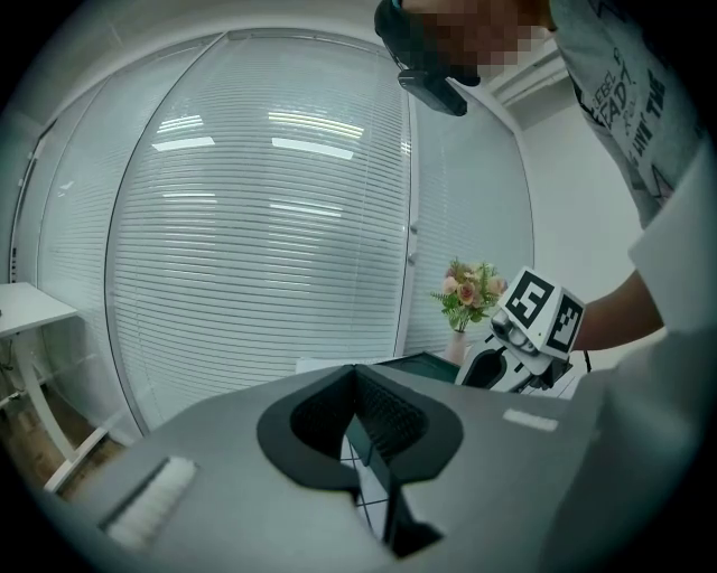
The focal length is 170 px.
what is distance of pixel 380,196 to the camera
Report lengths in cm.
It's 52.7 centimetres away.

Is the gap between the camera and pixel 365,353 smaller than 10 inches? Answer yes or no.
No

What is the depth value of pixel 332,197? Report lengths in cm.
48.2 centimetres, roughly.

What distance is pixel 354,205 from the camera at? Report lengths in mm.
Approximately 504 millimetres.

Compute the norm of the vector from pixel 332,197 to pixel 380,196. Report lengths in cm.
roughly 16.3 centimetres

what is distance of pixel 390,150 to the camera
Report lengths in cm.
About 52.6 centimetres from the camera.

